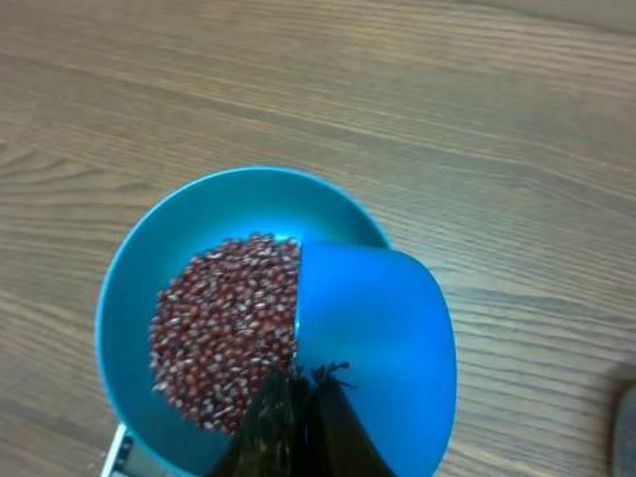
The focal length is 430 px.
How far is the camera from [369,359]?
4.11 inches

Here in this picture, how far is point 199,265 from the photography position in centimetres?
28.1

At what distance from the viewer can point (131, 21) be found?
0.41 metres

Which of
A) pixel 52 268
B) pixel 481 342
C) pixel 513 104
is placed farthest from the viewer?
pixel 513 104

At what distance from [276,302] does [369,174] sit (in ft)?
0.45

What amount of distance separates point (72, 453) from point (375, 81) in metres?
0.38

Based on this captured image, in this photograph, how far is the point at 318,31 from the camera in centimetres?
39.5

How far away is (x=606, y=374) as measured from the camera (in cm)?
30.3

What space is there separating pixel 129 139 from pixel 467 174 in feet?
0.94

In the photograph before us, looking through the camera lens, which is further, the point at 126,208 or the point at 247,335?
the point at 126,208

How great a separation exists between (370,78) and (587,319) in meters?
0.26

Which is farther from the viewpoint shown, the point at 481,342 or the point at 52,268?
the point at 52,268

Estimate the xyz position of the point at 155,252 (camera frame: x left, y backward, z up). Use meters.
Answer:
(0.098, -0.258, -0.008)

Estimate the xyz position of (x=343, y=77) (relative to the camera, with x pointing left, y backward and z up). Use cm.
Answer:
(-2.3, -37.9, 14.2)

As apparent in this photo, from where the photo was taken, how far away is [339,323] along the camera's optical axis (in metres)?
0.11

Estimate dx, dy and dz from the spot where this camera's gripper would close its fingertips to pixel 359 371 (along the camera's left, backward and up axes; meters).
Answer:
(-0.012, -0.008, 0.003)

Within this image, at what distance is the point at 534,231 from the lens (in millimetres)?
334

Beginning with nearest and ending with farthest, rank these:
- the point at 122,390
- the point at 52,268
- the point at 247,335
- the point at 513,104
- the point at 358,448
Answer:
the point at 358,448
the point at 122,390
the point at 247,335
the point at 52,268
the point at 513,104

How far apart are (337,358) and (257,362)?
17.2 cm

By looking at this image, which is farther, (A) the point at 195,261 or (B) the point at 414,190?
(B) the point at 414,190

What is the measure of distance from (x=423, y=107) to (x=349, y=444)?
1.138ft

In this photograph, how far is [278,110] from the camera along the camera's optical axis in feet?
1.22

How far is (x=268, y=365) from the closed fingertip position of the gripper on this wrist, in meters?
0.18

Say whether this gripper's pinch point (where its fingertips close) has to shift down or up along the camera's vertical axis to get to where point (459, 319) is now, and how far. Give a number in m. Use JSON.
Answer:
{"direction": "down", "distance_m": 0.025}

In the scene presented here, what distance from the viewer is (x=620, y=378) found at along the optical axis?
0.990ft

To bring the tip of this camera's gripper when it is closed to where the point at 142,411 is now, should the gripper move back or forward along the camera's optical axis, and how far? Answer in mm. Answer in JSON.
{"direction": "forward", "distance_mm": 129}

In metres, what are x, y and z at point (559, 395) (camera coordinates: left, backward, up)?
(-0.169, -0.300, -0.110)
